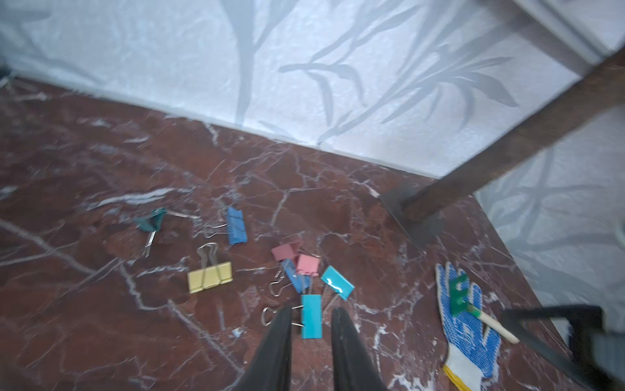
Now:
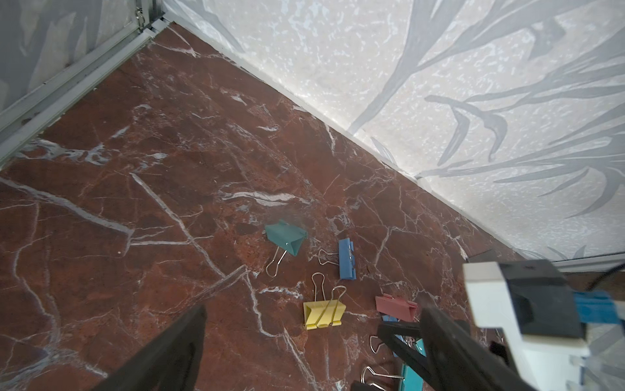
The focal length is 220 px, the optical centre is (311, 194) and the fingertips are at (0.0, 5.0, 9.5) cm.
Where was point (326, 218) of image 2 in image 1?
[211, 198]
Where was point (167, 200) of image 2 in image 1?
[20, 224]
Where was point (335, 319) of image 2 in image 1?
[224, 277]
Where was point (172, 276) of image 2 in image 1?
[31, 286]
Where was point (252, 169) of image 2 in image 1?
[120, 178]
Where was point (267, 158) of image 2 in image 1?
[137, 164]
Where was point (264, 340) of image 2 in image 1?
[145, 314]
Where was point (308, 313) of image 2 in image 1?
[191, 280]
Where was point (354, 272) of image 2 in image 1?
[243, 235]
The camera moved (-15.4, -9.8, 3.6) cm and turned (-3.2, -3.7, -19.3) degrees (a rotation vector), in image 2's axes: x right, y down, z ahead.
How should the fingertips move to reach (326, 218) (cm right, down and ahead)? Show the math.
Match in image 1: (211, 198)
Lens distortion: small
Without the rotation = (211, 198) rotated by (3.2, 3.7, 19.3) degrees = (233, 156)
Parallax in x = 233 - 326 = -93 px
Pixels from centre = 233 - 311 = -78 px
Depth = (focal length * move right - pixels from centre * move ahead) / parallax = (220 * (-15.4) - (-78) * 3.6) / (-93) = (-3388 - (-280.8)) / (-93) = -3107.2 / (-93) = 33.4 cm
Right of the camera ≈ 2.3 cm
Down from the camera ≈ 3.4 cm
From the fingertips = (right, down, depth) - fingertips = (2.3, 3.4, 33.4) - (0.0, 5.0, 9.5) = (2.3, -1.6, 23.9) cm
Between the fingers? no
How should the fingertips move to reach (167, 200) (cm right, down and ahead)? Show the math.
Match in image 1: (20, 224)
Lens distortion: small
Without the rotation = (20, 224) rotated by (3.2, 3.7, 19.3) degrees = (62, 122)
Parallax in x = 62 - 167 = -105 px
Pixels from centre = 62 - 311 = -249 px
Depth = (focal length * move right - pixels from centre * move ahead) / parallax = (220 * (-15.4) - (-249) * 3.6) / (-105) = (-3388 - (-896.4)) / (-105) = -2491.6 / (-105) = 23.7 cm
Right of the camera = (x - centre x) * depth / focal length = (167 - 311) * 23.7 / 220 = -15.5 cm
Down from the camera = (y - centre y) * depth / focal length = (200 - 194) * 23.7 / 220 = 0.6 cm
From the fingertips = (right, down, depth) - fingertips = (-15.5, 0.6, 23.7) - (0.0, 5.0, 9.5) = (-15.5, -4.4, 14.2) cm
Between the fingers? no
